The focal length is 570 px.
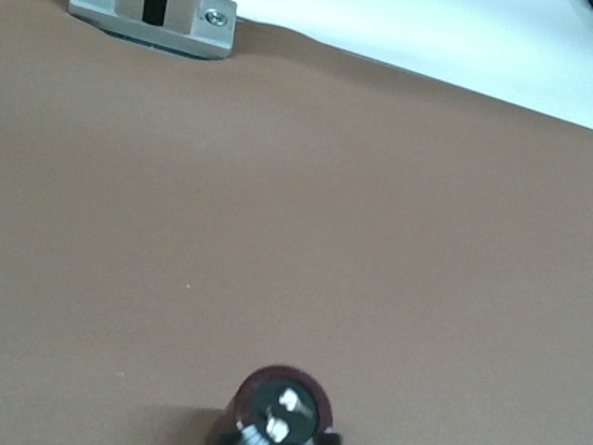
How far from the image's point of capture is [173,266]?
227 millimetres

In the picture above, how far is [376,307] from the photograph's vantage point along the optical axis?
0.246 m

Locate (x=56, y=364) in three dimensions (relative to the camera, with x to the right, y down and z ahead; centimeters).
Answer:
(-8.1, 4.8, 19.1)

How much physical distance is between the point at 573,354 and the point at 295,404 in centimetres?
17.3

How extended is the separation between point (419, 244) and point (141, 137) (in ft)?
0.454

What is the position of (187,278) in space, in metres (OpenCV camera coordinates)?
(-0.043, 0.022, 0.226)

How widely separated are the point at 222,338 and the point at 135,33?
0.165 meters

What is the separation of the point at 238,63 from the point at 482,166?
0.482ft

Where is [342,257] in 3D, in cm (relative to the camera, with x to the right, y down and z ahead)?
(2.1, 1.6, 25.6)

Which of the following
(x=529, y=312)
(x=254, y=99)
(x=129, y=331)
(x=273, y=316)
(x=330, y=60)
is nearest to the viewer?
(x=129, y=331)

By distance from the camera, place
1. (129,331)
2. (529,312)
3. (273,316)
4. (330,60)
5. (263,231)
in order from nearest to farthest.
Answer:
1. (129,331)
2. (273,316)
3. (263,231)
4. (529,312)
5. (330,60)

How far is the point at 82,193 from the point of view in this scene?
23.3 centimetres

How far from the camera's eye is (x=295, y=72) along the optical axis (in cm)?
31.9

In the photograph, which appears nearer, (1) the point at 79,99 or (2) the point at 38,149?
(2) the point at 38,149

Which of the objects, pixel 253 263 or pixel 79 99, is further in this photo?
pixel 79 99

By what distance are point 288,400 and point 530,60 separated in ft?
1.195

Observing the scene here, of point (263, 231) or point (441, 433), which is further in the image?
point (263, 231)

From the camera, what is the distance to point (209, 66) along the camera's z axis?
11.78 inches

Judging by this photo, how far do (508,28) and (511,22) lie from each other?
0.010 meters

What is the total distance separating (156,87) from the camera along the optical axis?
0.279 metres

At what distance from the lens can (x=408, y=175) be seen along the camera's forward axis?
0.990 ft

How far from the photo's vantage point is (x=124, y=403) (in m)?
0.190

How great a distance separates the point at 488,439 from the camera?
22.6 centimetres
